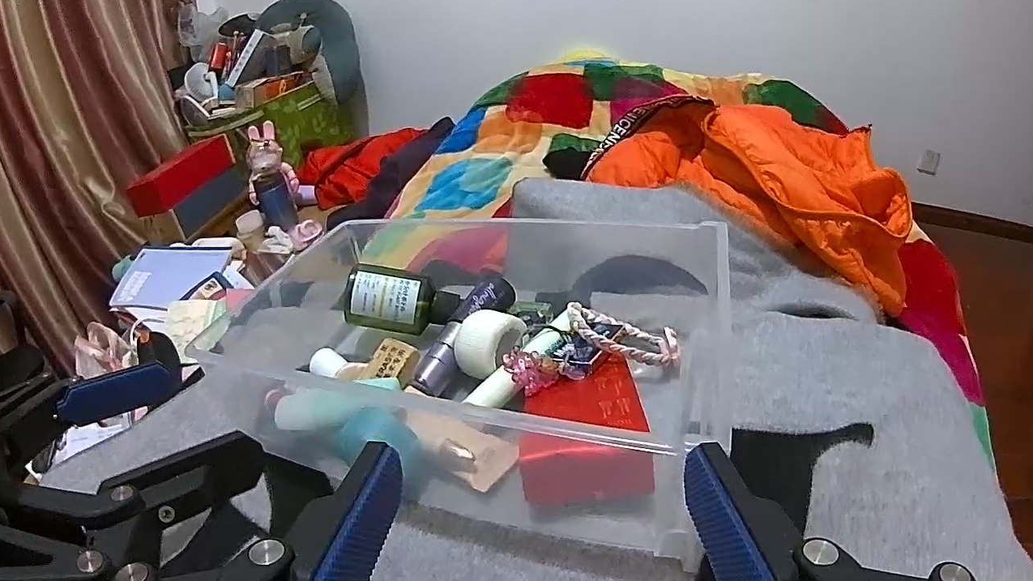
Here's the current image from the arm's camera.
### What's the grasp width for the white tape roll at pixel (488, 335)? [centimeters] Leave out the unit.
3.9

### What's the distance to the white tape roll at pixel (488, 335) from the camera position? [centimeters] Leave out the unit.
26.3

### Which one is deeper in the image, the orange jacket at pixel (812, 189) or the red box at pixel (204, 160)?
red box

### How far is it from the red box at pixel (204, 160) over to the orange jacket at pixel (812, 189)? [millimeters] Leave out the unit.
1321

